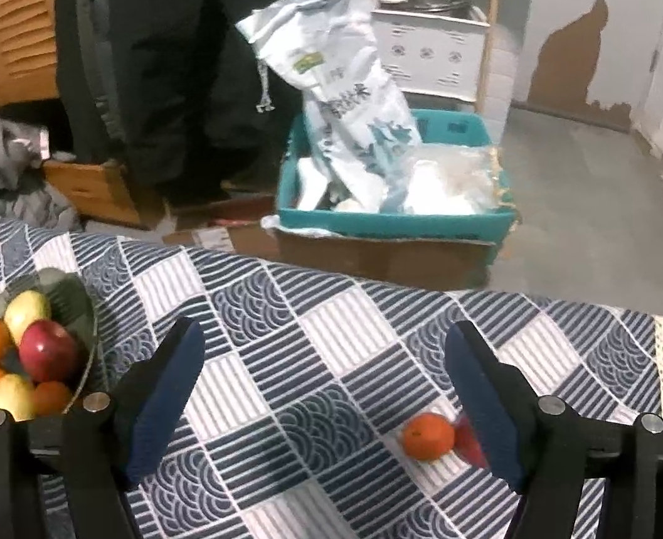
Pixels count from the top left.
nearest to cam (the spot at pixel [11, 110]|the spot at pixel [412, 354]): the spot at pixel [412, 354]
camera depth of the spot at pixel [380, 196]: 0.574 metres
the spot at pixel [380, 196] to the spot at pixel [11, 110] straight line: 1.059 metres
